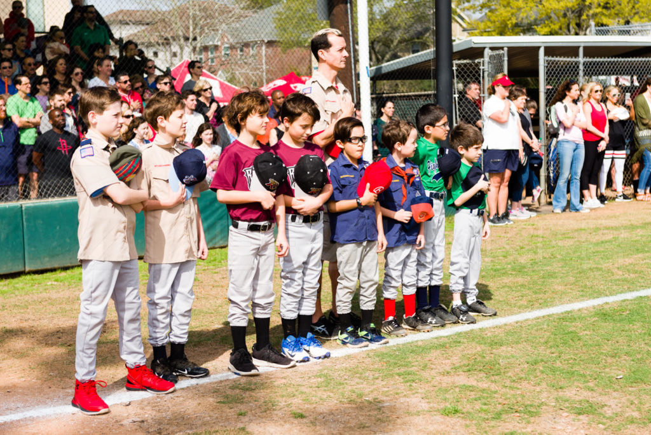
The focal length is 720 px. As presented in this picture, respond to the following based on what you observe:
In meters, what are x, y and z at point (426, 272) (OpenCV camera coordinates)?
(0.82, 0.45, 5.85)

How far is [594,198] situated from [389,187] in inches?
297

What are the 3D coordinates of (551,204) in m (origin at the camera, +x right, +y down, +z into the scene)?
(3.90, -0.22, 12.34)

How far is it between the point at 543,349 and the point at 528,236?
4711 millimetres

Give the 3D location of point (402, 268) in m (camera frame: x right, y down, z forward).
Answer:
(0.62, 0.41, 5.71)

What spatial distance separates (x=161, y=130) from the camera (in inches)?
187

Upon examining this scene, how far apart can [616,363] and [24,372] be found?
4014 millimetres

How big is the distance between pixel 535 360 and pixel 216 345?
2356 mm

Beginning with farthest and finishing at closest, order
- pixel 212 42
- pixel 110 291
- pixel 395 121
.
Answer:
pixel 212 42 > pixel 395 121 > pixel 110 291

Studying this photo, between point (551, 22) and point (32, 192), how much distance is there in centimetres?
2444

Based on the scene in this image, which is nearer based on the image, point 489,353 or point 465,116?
point 489,353

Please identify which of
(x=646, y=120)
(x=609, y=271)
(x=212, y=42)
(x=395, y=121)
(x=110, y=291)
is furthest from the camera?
(x=212, y=42)

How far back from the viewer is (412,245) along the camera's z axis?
5660mm

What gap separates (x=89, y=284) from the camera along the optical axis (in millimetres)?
4211

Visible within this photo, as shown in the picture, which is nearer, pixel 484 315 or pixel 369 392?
pixel 369 392

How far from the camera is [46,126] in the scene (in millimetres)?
9422

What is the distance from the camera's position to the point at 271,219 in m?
4.89

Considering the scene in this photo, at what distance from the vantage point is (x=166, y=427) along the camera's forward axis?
391 cm

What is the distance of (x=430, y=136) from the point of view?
588 cm

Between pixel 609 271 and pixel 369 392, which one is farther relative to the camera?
pixel 609 271

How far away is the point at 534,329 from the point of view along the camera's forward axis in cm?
546

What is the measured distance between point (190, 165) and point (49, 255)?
4.53 meters

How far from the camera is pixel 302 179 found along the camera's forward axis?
4.84 meters
